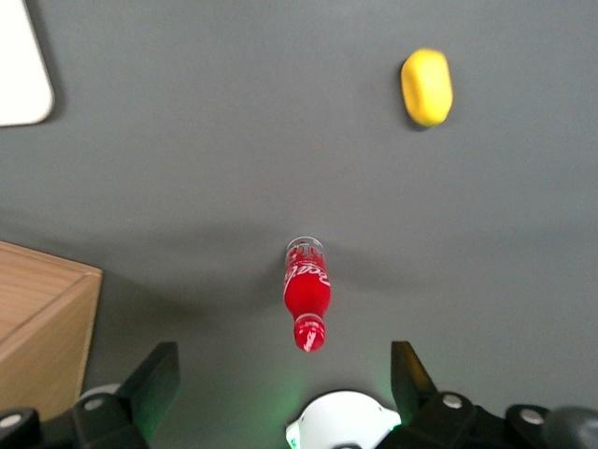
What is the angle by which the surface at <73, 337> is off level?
86 degrees
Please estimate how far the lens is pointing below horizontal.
71 degrees
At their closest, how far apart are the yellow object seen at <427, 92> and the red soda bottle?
186 millimeters
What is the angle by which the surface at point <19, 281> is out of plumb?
4 degrees
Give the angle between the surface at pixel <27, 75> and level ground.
1 degree
